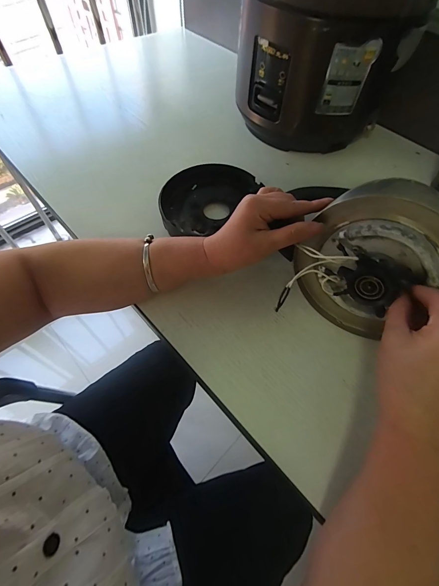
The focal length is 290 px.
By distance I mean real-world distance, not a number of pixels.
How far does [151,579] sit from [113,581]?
0.229 meters

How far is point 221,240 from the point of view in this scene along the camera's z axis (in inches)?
11.20

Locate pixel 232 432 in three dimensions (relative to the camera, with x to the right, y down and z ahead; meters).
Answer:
(0.043, 0.402, 0.904)

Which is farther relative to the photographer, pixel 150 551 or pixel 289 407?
pixel 150 551

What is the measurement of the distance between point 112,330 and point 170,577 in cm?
108.7

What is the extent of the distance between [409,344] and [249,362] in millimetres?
157

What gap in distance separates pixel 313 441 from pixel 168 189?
0.354 meters

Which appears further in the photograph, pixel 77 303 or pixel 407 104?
pixel 407 104

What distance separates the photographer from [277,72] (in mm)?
383

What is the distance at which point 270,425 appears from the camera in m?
0.285

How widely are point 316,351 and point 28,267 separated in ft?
1.007

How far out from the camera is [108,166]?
2.321 ft

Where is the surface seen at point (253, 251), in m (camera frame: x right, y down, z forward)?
(0.034, -0.043, 0.276)

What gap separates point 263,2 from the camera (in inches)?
13.60

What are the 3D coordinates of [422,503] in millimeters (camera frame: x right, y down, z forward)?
(131, 133, 192)

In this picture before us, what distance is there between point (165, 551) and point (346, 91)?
0.672 m

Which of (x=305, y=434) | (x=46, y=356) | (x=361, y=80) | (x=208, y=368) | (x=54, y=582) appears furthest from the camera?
(x=46, y=356)

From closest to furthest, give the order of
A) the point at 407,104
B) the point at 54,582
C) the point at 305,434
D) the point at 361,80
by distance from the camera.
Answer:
the point at 54,582 → the point at 305,434 → the point at 361,80 → the point at 407,104

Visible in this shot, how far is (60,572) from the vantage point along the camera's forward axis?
21.7cm

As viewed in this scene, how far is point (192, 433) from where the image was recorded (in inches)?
35.90

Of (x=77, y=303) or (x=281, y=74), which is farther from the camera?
(x=281, y=74)

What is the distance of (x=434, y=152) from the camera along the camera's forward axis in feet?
1.672

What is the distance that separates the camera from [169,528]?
17.46 inches
